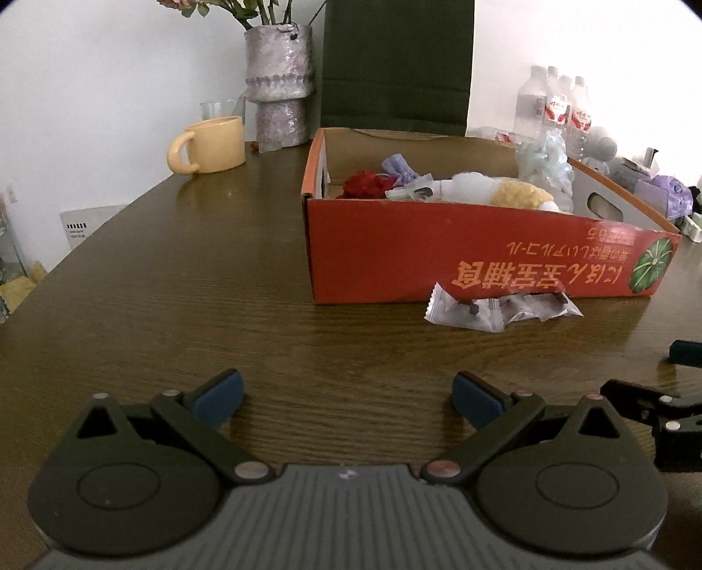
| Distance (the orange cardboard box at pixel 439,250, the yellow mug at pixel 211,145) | 0.41 meters |
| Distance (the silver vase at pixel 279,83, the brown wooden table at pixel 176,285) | 0.44 meters |
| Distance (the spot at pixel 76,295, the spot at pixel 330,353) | 0.24 meters |
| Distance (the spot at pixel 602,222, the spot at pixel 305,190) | 0.19 meters |
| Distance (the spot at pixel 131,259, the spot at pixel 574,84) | 0.82 meters |
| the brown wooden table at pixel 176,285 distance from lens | 0.23 meters |
